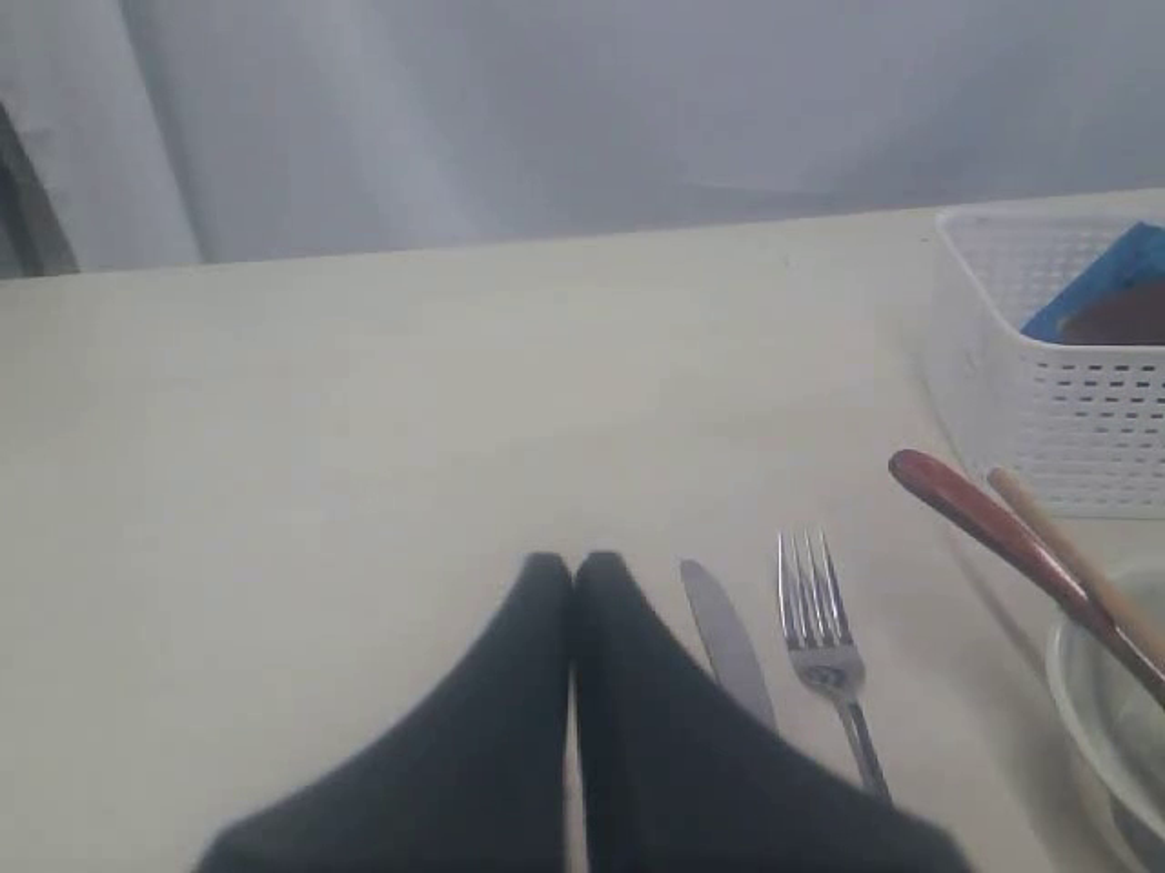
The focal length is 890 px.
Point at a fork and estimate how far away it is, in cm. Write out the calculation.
Position in the image: (823, 653)
Edges: (800, 677), (861, 659)
Apparent size = √((861 - 800)² + (677 - 659)²) = 64 px
Real size ≈ 2.5 cm
Depth = focal length × real size / apparent size = 890 × 2.5 / 64 = 34.8 cm
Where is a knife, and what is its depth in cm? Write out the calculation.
Position in the image: (725, 641)
Edges: (706, 654), (749, 638)
Apparent size = √((749 - 706)² + (654 - 638)²) = 46 px
Real size ≈ 1.8 cm
Depth = focal length × real size / apparent size = 890 × 1.8 / 46 = 34.8 cm
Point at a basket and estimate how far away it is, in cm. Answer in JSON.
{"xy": [1069, 417], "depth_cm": 38.2}
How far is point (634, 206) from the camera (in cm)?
82.1
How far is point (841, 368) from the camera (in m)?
0.522
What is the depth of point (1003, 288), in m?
0.524
